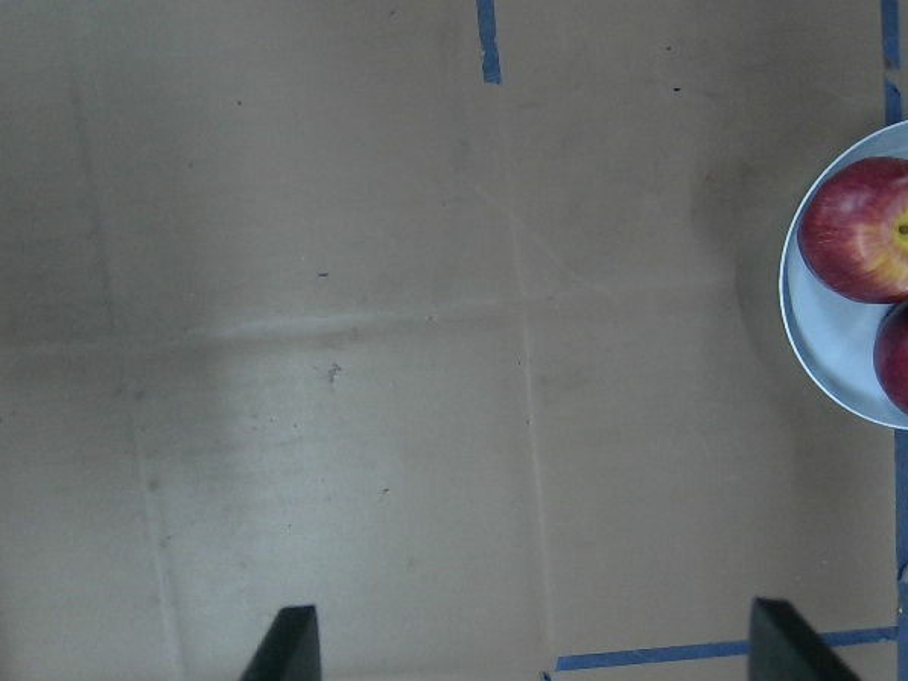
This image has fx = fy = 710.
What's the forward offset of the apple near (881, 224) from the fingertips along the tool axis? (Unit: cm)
21.2
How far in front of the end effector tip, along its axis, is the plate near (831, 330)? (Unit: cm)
27.8
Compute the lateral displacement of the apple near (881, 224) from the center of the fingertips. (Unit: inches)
7.5 right
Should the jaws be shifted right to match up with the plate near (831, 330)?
Yes
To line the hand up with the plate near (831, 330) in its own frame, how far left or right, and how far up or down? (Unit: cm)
20.1 right and 5.2 up
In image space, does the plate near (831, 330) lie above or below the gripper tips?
Above
